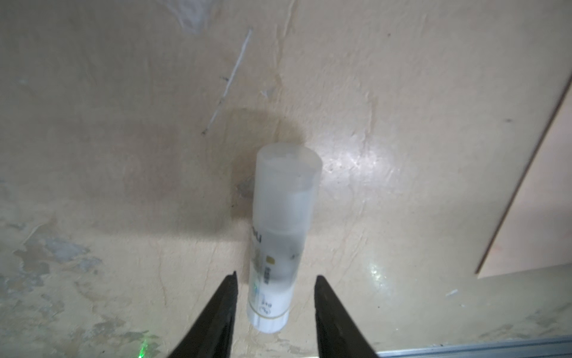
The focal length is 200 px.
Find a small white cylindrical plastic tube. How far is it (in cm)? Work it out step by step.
Location: (284, 225)
Opposite edges: (252, 233), (304, 242)
Size in the image = √((304 − 252)² + (242 − 233)²) = 53 px
Actual size ≈ 2.2 cm
Distance from the camera = focal length × actual size / size in the image = 200 × 2.2 / 53 = 8.3 cm
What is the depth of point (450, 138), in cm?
9.1
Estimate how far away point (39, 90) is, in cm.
7.3
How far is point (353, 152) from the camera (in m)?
0.091
